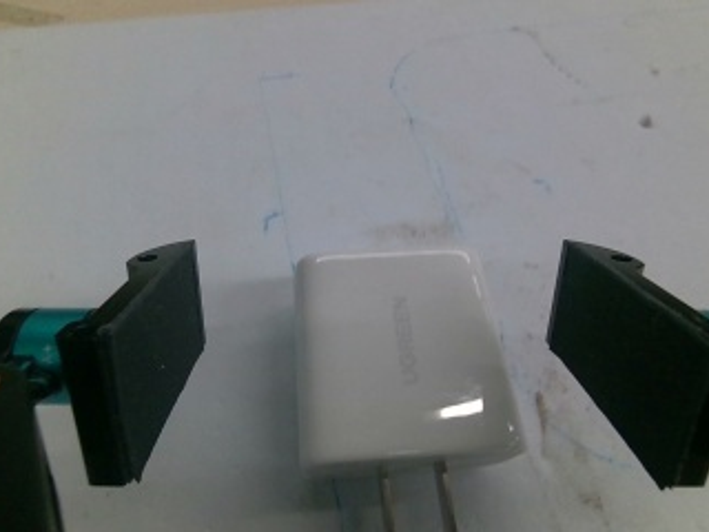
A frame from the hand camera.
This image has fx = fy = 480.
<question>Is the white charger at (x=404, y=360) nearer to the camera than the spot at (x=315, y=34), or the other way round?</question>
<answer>the white charger at (x=404, y=360)</answer>
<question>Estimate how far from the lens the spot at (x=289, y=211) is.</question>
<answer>approximately 15.8 cm</answer>
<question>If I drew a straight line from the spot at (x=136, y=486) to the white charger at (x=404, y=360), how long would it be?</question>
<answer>approximately 7.1 cm</answer>
